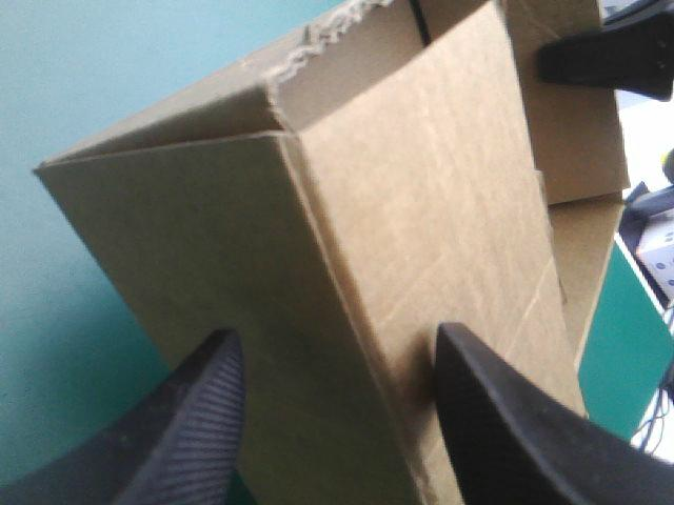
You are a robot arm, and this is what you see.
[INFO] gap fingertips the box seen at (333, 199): 0.04m
